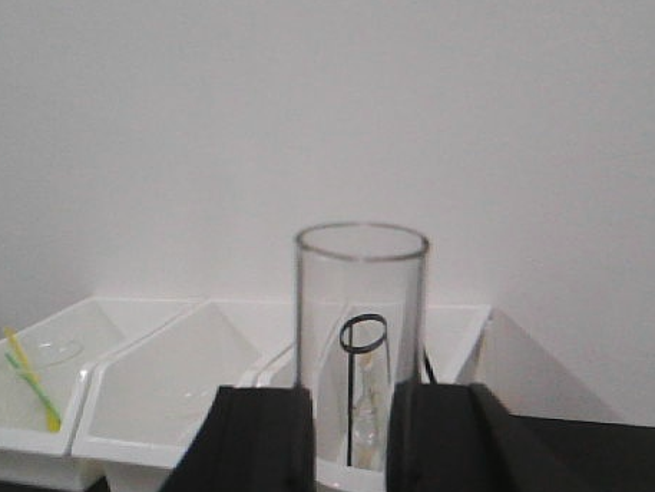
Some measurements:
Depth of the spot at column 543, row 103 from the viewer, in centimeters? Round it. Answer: Its depth is about 61 centimeters.
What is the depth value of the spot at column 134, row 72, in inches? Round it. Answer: Roughly 30 inches.
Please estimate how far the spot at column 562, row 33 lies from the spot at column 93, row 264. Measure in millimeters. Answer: About 565 millimeters.
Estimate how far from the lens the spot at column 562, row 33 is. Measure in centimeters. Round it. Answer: Around 59 centimeters.
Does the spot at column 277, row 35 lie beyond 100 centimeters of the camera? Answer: no
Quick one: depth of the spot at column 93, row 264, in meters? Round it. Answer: 0.84 meters or so.
